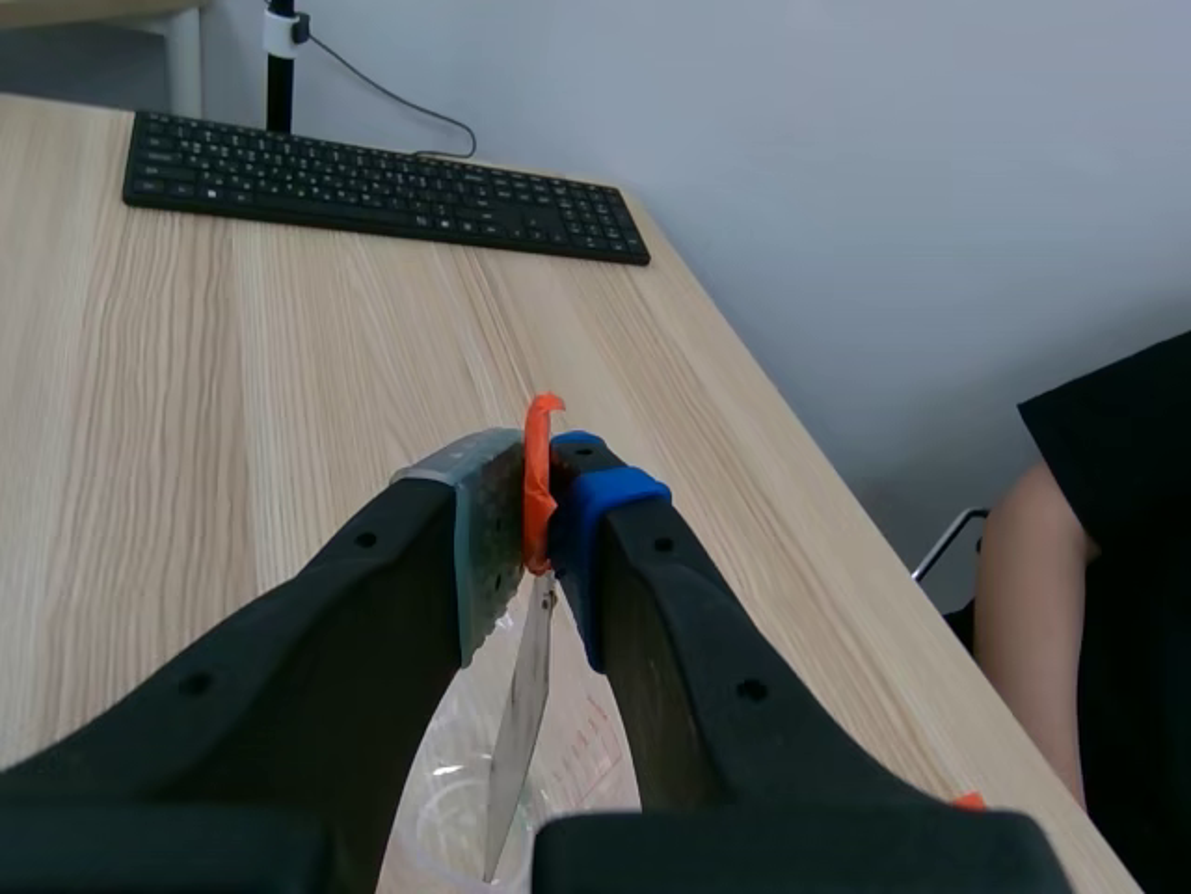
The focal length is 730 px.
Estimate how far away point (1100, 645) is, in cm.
56.5
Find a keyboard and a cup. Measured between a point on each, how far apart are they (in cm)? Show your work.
Keyboard: pixel (374, 187), depth: about 59.2 cm
Cup: pixel (449, 820), depth: about 29.1 cm
Offset across the image: about 38.2 cm
Depth offset = 59.2 - 29.1 = 30.1 cm
Straight-line distance = sqrt(offset across the image^2 + depth offset^2) = sqrt(38.2^2 + 30.1^2) = 48.6 cm
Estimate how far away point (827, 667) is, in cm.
41.1
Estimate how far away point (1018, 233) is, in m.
0.67
